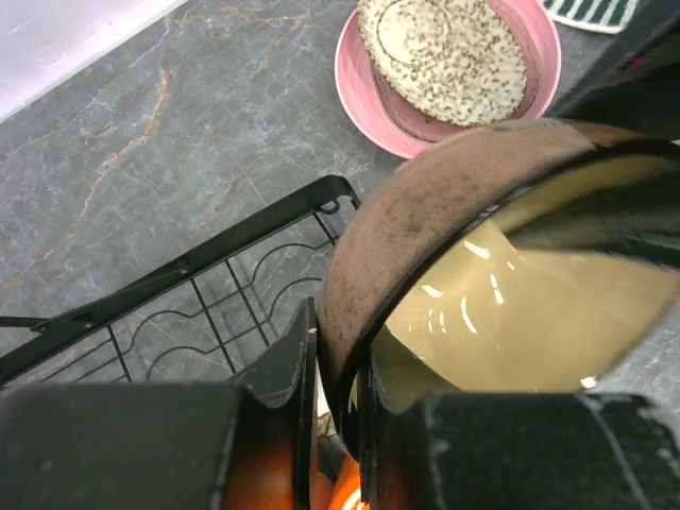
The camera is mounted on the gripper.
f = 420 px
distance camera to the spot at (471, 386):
163 millimetres
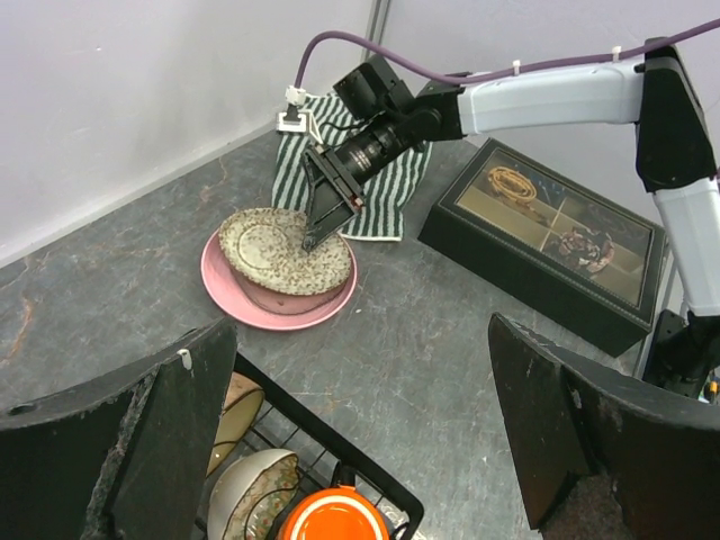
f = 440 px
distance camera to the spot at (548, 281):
615 millimetres
